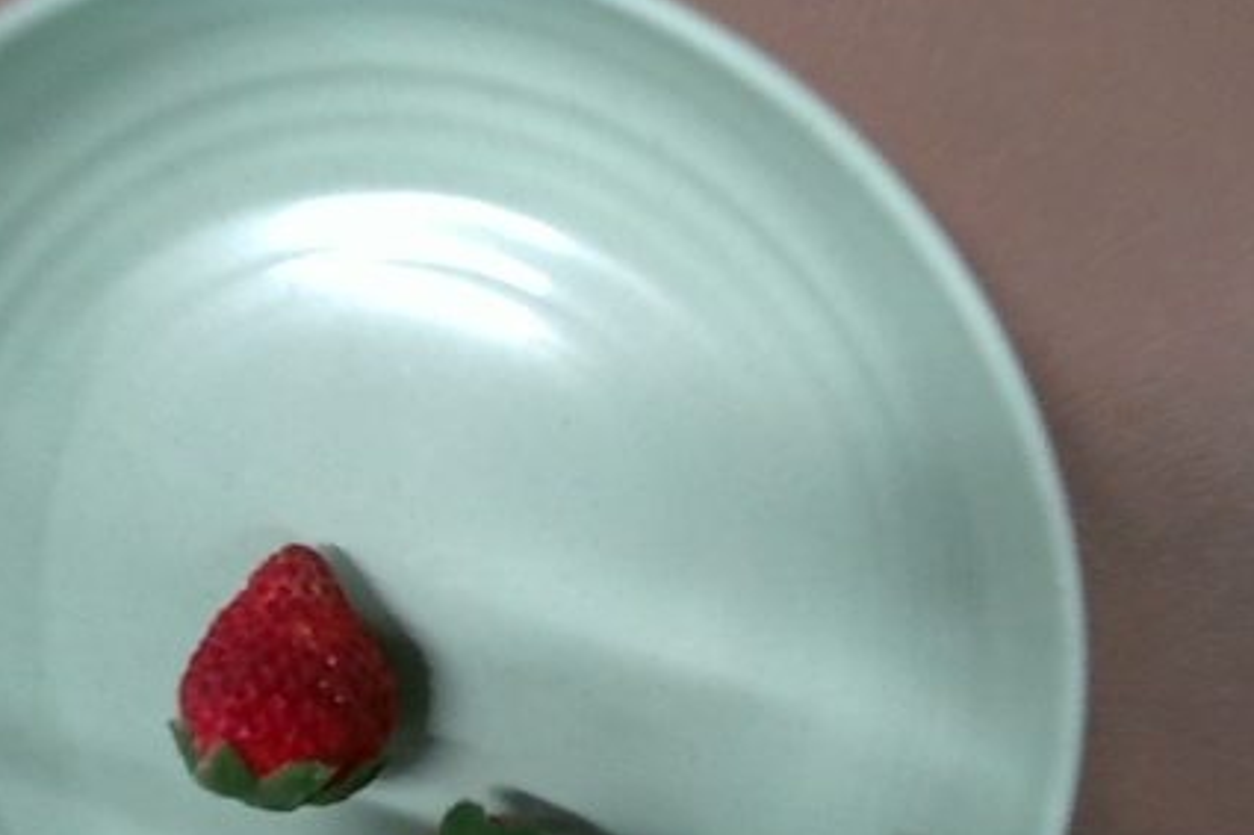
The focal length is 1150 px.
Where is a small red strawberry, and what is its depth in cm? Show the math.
Location: (287, 694)
Opposite edges: (182, 757), (369, 637)
Size in the image = sqrt((369 - 182)^2 + (757 - 637)^2) = 222 px
Actual size ≈ 3.1 cm
Distance = focal length * actual size / size in the image = 1150 * 3.1 / 222 = 16.1 cm
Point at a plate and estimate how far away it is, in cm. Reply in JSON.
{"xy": [405, 246], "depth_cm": 16.9}
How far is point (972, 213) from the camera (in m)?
0.160
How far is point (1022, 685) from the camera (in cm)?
14.9
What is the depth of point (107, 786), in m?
0.190
